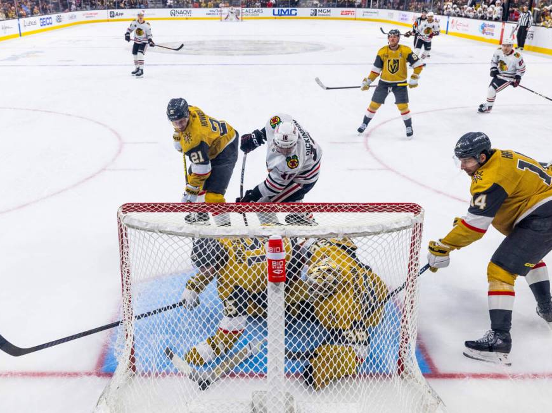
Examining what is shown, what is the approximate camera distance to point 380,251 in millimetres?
2061

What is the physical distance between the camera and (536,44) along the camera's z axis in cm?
1350

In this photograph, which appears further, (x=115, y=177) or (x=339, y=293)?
(x=115, y=177)

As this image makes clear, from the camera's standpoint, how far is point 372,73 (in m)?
6.17

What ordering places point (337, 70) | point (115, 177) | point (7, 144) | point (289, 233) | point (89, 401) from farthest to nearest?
point (337, 70) > point (7, 144) > point (115, 177) > point (89, 401) > point (289, 233)

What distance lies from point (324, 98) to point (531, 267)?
6.27 meters

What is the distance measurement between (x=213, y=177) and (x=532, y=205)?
2.01 meters

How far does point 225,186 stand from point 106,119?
415 cm

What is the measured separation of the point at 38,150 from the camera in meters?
5.74

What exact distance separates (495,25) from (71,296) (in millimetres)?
15274

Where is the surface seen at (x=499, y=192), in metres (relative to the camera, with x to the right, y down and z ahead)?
(1.02, -0.06, 2.32)

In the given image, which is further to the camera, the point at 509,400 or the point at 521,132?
the point at 521,132

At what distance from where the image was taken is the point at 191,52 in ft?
42.6

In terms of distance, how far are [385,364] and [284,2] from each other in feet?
76.7

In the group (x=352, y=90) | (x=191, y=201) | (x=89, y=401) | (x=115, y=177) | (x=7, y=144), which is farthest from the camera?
(x=352, y=90)

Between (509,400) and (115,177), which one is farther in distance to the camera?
(115,177)

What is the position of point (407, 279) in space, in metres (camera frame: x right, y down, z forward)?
(0.57, 0.32, 2.21)

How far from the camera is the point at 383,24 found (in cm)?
2128

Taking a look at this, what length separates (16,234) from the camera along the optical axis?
3.81 metres

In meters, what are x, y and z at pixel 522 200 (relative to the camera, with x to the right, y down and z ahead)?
(1.17, -0.03, 2.42)

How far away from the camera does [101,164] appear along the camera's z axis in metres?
5.28

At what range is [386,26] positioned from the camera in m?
20.4

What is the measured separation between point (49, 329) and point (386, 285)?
1.81 meters
